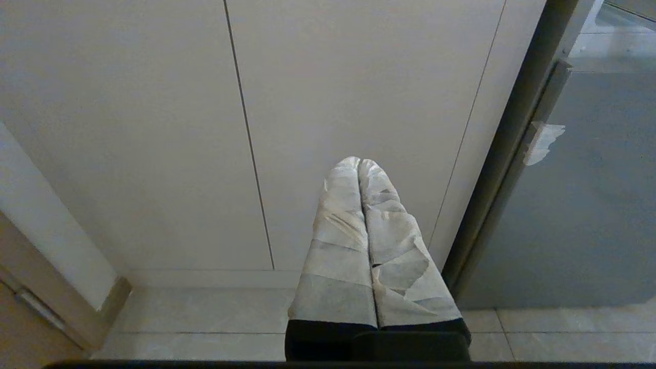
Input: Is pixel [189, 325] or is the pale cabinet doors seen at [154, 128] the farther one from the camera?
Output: pixel [189, 325]
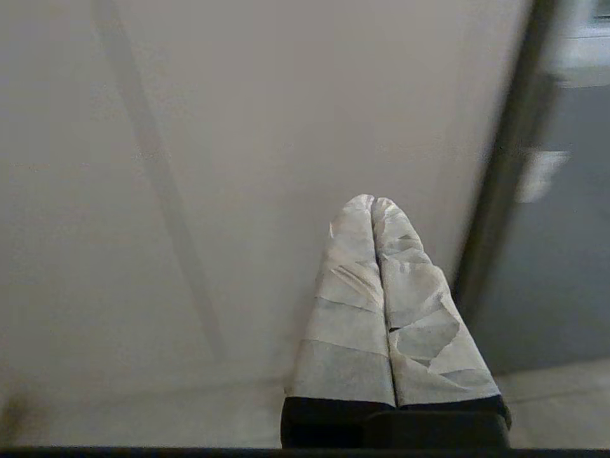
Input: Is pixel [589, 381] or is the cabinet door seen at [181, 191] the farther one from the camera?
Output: pixel [589, 381]
